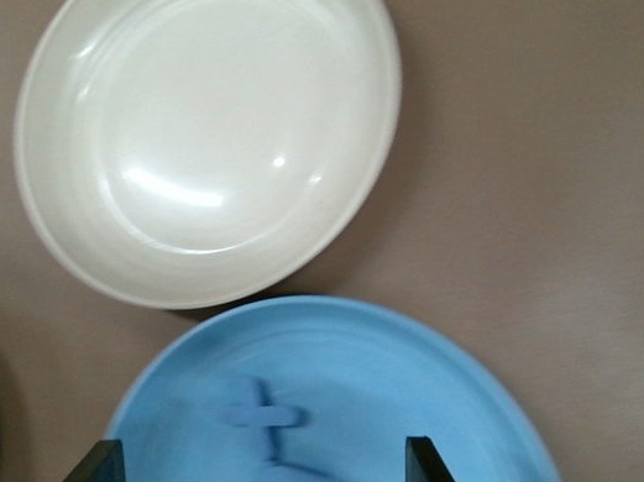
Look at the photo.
**What do the fingertips have to move, sideways, up/down and forward/back, to reach the cream plate at pixel <209, 132>?**
3.5 centimeters to the left, then 12.2 centimeters up, then 10.6 centimeters forward.

